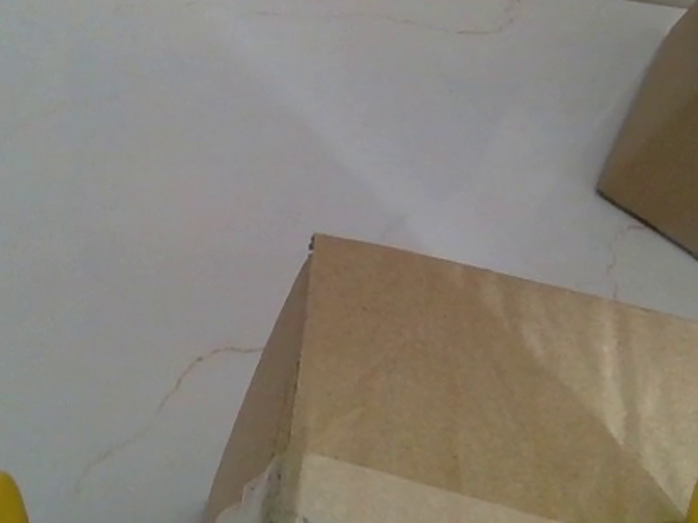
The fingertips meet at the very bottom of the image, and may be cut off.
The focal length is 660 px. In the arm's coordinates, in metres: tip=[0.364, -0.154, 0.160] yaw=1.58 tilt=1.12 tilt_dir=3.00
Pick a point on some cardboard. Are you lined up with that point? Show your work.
Cardboard: at (470, 451)
Spot straight below the gripper: (353, 504)
Error right in the image ≈ 0.014 m
Error up in the image ≈ 0.005 m
Image right, in the arm's axes = (cos(yaw), sin(yaw)) = (cos(1.58), sin(1.58)) = (-0.009, 1.000)
Image up, in the arm's axes = (-sin(yaw), cos(yaw)) = (-1.000, -0.009)
Move = error right × image right + error up × image up = 0.014 × (-0.009, 1.000) + 0.005 × (-1.000, -0.009) = (-0.005, 0.014) m
New position = tip + move = (0.364, -0.154) + (-0.005, 0.014) = (0.359, -0.140) m
Distance to move = √((-0.005)² + 0.014²) = 0.015 m
Lined up (within 0.02 m)? 0.015 < 0.02, so yes
